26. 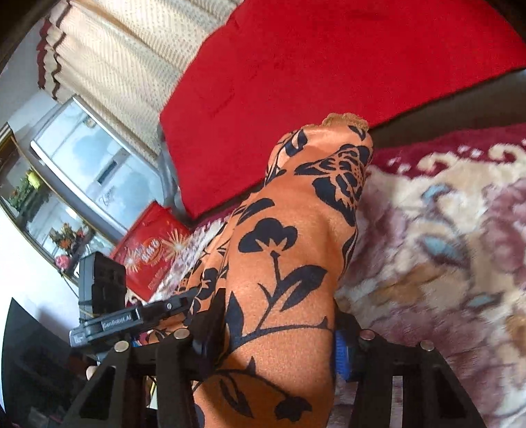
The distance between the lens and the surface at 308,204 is 11.5 cm.
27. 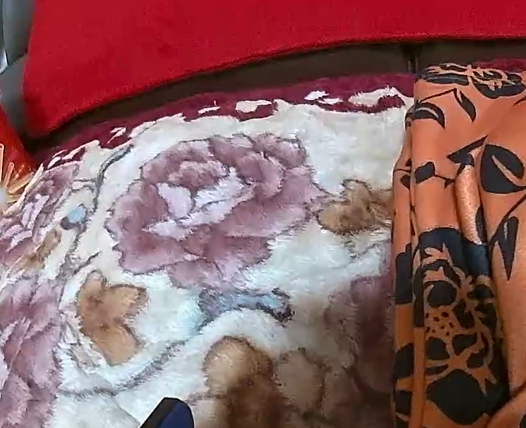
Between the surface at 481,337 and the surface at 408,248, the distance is 5.2 cm.
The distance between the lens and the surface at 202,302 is 19.7 cm.
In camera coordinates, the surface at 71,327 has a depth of 20.2 cm.
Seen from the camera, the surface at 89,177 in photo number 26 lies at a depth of 117.0 cm.
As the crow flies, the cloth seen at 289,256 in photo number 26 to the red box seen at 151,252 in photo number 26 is 76.8 cm.
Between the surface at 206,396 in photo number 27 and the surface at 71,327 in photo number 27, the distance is 9.5 cm.
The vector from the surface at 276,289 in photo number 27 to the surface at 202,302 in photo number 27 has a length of 3.8 cm.
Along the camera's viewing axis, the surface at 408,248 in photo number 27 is 14.9 cm out.
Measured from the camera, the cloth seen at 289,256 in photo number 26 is 9.4 cm away.
